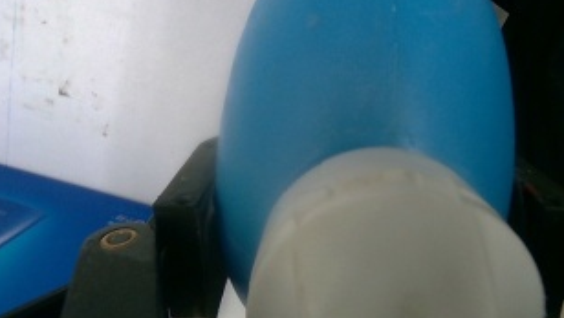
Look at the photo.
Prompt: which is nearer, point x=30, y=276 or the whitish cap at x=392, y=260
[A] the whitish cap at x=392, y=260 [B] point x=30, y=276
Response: [A] the whitish cap at x=392, y=260

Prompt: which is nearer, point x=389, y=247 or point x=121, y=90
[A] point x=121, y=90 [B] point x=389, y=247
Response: [B] point x=389, y=247

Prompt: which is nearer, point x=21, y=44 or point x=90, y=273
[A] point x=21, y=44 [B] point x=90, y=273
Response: [B] point x=90, y=273

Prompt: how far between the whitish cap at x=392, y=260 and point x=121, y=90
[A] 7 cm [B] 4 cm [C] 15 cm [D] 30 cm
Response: [D] 30 cm

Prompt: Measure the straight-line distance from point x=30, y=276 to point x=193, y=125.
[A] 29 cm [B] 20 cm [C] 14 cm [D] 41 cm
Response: [C] 14 cm

